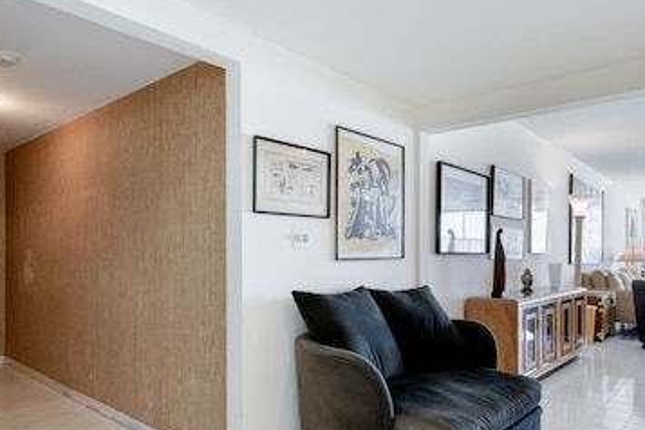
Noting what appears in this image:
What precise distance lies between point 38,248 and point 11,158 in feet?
4.10

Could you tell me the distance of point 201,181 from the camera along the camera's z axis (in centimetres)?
268

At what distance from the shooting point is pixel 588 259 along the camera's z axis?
254 inches

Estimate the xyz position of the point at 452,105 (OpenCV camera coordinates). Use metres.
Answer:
(0.96, -0.77, 3.28)

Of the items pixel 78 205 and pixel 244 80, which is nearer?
pixel 244 80

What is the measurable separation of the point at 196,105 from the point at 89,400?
93.5 inches

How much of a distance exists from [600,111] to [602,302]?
267cm

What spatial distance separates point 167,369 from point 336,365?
4.04ft

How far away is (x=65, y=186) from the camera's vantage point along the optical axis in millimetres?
4108

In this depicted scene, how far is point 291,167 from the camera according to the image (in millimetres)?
2574

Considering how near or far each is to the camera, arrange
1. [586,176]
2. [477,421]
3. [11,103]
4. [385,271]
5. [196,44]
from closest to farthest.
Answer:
[477,421] < [196,44] < [385,271] < [11,103] < [586,176]

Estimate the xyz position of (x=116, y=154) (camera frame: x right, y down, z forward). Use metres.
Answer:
(-1.37, -0.39, 3.48)

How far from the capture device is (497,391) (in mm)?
2165

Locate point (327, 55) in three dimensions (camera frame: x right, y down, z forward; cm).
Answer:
(6, -87, 267)

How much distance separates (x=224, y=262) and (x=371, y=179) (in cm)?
111

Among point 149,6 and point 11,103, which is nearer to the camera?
point 149,6

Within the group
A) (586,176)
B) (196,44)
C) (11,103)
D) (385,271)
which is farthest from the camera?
(586,176)

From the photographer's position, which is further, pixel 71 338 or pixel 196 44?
pixel 71 338

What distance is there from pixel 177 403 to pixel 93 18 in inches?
78.4

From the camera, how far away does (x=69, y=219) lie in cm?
400

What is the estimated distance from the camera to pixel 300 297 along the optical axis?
2411mm

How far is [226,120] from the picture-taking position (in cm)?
251

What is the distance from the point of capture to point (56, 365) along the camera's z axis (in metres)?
4.07
